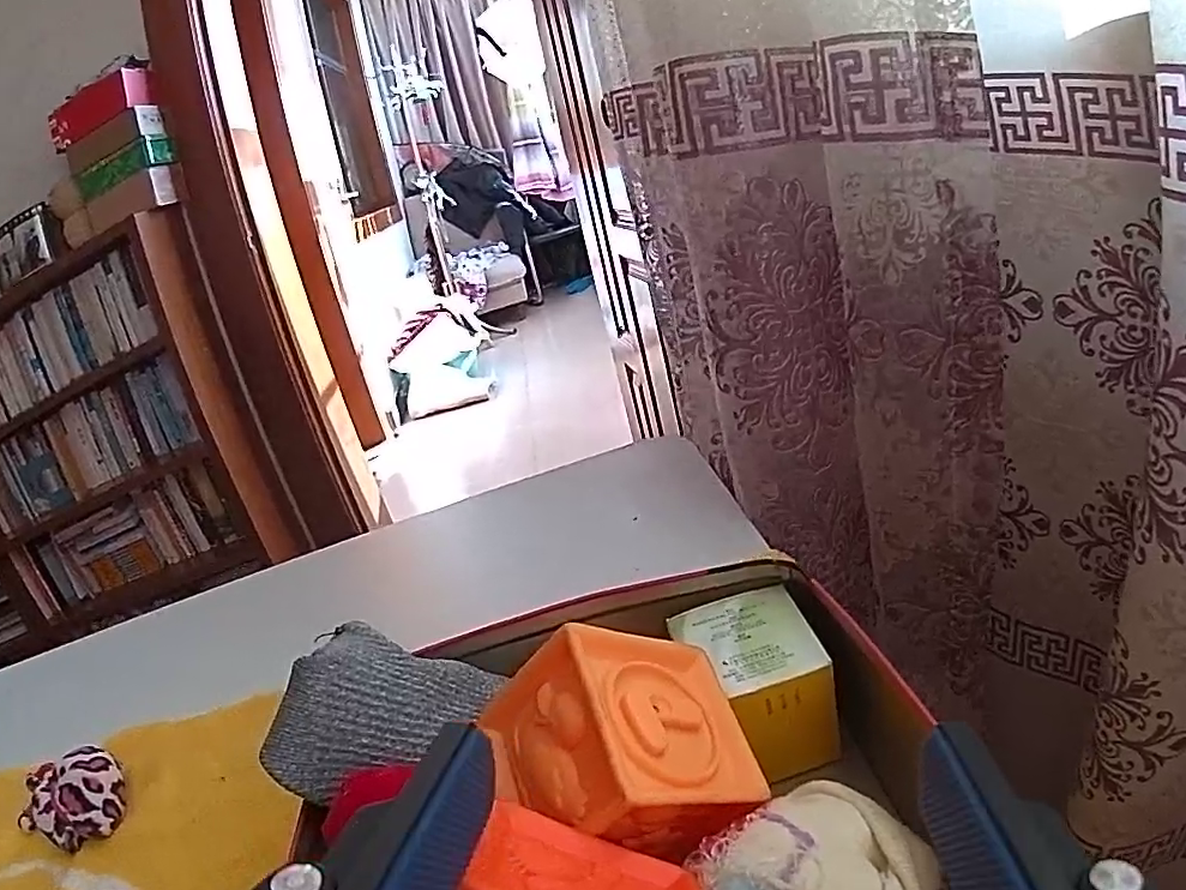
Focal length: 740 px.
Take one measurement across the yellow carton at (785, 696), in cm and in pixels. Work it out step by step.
Actual size ≈ 6.8 cm
Endpoints: (719, 600), (831, 763)
Size in the image = √((831 − 719)² + (763 − 600)²) = 198 px
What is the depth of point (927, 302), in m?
0.31
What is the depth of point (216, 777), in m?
0.29
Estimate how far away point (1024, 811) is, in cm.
8.3
